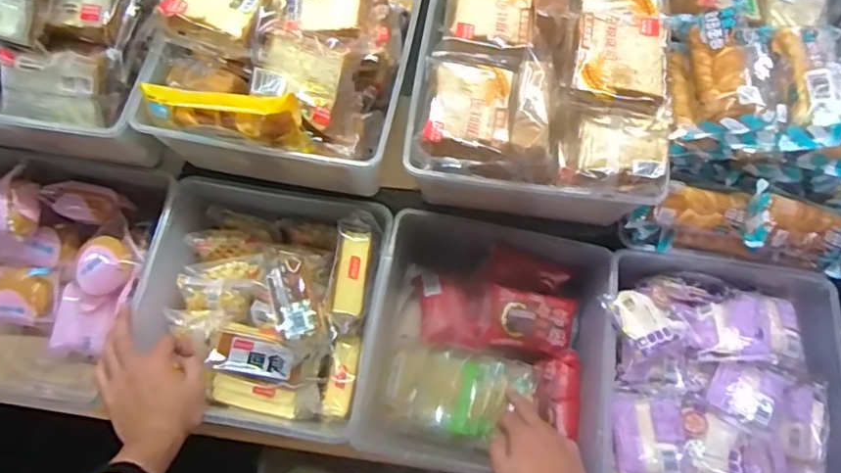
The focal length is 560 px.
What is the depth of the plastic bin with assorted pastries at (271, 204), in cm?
74.6
